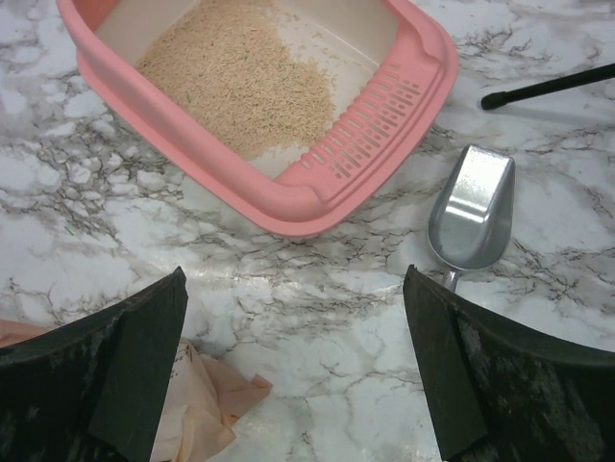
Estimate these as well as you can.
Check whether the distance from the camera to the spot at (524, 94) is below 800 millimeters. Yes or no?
Yes.
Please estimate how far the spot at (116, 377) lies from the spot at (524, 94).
456 millimeters.
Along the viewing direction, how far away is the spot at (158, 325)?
120 millimeters.
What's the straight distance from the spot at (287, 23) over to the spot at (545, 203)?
385 millimeters.
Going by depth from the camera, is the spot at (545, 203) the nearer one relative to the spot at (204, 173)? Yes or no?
No.
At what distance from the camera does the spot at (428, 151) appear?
439 millimeters.
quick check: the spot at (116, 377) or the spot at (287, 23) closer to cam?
The spot at (116, 377).
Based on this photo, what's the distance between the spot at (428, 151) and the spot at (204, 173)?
255 millimeters.
